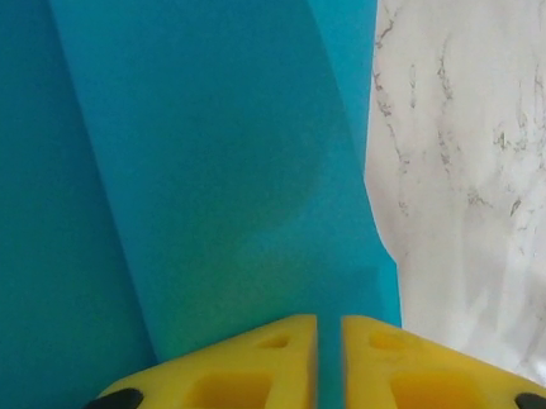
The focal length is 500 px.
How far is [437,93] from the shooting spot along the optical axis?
13.5 cm

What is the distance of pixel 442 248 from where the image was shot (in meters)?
0.156

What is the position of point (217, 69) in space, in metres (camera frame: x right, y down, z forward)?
(-0.008, -0.020, 0.072)

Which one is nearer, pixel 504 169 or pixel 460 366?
pixel 460 366

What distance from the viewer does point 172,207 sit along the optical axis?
72mm

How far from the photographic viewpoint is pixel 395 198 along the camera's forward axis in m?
0.126

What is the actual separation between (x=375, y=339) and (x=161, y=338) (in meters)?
0.033

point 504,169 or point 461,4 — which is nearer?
point 461,4

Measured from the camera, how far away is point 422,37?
0.124 m

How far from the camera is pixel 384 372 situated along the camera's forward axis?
0.068 meters

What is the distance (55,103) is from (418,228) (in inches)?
4.20

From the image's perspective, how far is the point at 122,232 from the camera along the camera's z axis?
67 millimetres

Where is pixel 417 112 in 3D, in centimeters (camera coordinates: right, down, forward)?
(3.8, -2.5, 12.8)

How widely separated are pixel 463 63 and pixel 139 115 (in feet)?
0.373

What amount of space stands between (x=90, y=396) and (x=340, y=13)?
0.242 ft

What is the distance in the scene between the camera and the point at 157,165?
6.9 centimetres

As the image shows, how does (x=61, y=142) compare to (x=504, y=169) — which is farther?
(x=504, y=169)

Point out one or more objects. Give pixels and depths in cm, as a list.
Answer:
- blue paper (172, 75): 6.8 cm
